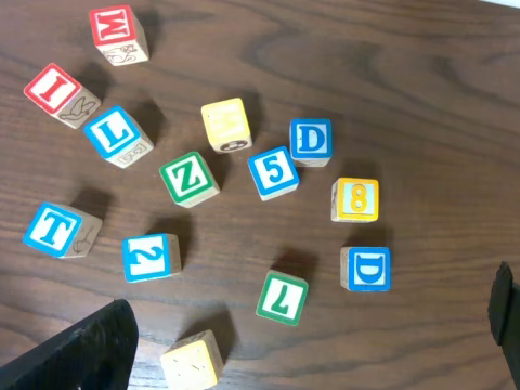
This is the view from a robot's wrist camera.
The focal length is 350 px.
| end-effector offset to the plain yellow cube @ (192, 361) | Left by 0.076 metres / down by 0.127 metres / forward by 0.093 metres |
